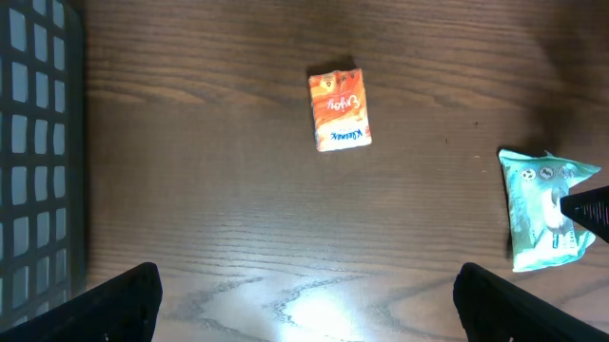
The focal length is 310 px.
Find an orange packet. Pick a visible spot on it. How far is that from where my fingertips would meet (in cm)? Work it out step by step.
Where the fingertips would meet: pixel (304, 280), depth: about 9.5 cm
Orange packet: pixel (337, 86), depth: about 29.5 cm
Forward = object depth - fingertip depth = 29.5 - 9.5 = 20.0 cm
Right of the fingertips: about 2.9 cm
Down from the fingertips: about -11.4 cm
Total distance = sqrt(forward^2 + right^2 + down^2) = sqrt(20.0^2 + 2.9^2 + (-11.4)^2) = 23.2 cm
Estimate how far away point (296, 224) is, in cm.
32.6
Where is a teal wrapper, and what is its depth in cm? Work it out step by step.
Pixel: (550, 243)
Opposite edges: (548, 154), (562, 264)
Apparent size = sqrt((562 - 548)^2 + (264 - 154)^2) = 111 px
Actual size: about 11.1 cm
Distance = focal length * actual size / apparent size = 310 * 11.1 / 111 = 31.0 cm
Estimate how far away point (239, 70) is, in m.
0.32
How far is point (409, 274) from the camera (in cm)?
33.3
